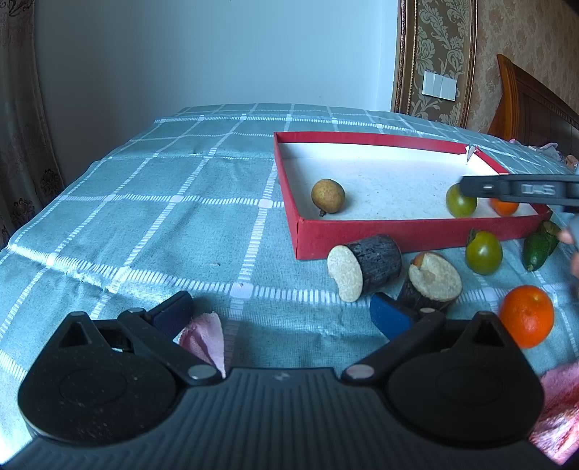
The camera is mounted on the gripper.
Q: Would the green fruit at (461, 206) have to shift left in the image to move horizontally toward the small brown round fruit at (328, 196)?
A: yes
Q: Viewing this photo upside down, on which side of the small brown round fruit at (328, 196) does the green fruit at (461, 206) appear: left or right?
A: left
